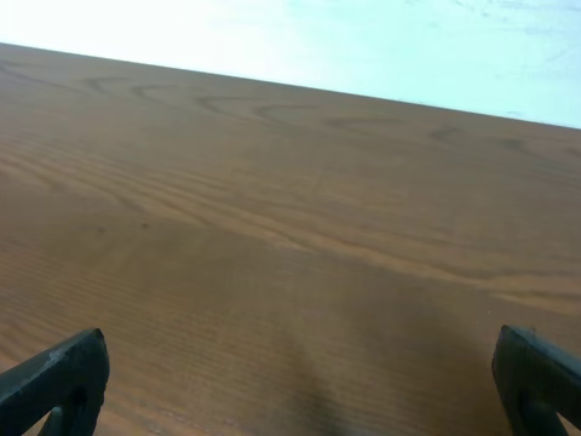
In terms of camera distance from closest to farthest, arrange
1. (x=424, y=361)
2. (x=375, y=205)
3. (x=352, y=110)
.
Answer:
(x=424, y=361)
(x=375, y=205)
(x=352, y=110)

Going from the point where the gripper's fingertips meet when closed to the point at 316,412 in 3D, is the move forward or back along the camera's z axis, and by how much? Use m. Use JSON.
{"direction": "forward", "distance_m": 0.138}

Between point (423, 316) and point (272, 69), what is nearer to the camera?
point (423, 316)

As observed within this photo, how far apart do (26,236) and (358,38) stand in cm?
47.2

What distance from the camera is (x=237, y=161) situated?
0.446m

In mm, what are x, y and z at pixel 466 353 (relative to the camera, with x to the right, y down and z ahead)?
(120, 92, 264)

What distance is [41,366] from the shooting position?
74 millimetres

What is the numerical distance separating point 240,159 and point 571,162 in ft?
1.292

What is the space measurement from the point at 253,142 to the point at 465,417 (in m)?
0.359

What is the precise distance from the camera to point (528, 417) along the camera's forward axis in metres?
0.082

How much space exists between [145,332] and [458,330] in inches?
8.68

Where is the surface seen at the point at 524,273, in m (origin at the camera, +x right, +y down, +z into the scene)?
(0.196, 0.046, 0.322)

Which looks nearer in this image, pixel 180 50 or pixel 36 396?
pixel 36 396

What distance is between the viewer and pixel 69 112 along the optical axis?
1.761 feet

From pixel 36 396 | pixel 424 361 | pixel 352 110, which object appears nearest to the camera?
pixel 36 396

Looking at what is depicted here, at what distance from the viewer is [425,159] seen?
1.502 ft

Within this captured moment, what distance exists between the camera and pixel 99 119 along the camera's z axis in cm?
52.2

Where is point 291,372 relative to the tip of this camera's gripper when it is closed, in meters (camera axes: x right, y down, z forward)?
(-0.001, 0.065, 0.157)

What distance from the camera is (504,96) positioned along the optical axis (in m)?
0.535

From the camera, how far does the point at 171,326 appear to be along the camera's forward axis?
27.8 centimetres

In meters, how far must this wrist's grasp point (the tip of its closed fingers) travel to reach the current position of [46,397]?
0.052

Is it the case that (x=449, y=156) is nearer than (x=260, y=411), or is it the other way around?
(x=260, y=411)

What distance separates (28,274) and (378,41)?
49.9 centimetres

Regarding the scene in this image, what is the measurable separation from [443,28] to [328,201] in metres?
0.309

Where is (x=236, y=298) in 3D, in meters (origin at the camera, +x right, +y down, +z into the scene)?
(-0.041, 0.061, 0.298)

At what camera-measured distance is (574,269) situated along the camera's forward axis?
1.068 feet

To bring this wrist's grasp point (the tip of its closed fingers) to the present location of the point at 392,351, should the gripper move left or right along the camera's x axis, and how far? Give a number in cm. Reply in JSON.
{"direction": "right", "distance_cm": 6.8}
